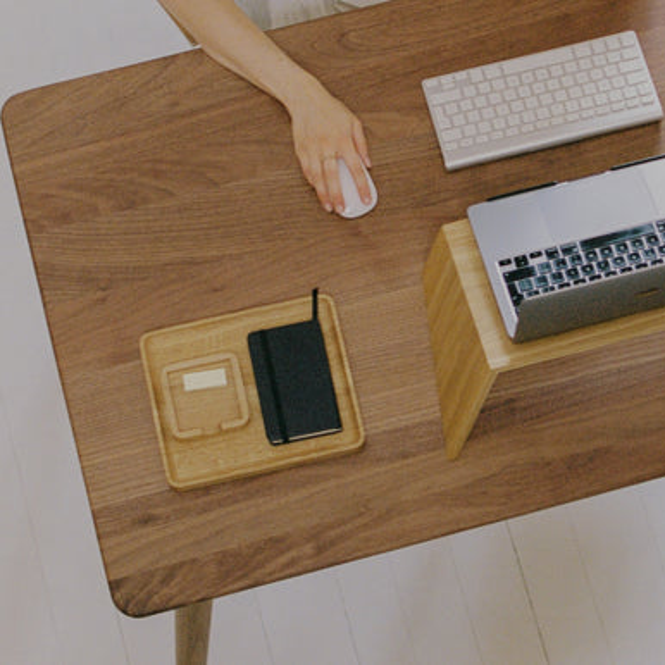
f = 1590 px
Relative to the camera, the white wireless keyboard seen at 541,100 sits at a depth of 1.95 m.
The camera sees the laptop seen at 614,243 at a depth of 1.74 m.
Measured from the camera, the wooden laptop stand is 1.74 m away.
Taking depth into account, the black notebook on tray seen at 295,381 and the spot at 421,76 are 0.42 m apart.
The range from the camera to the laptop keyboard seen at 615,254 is 1.74 m.
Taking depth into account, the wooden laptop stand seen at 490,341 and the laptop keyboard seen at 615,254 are 0.17 m apart.
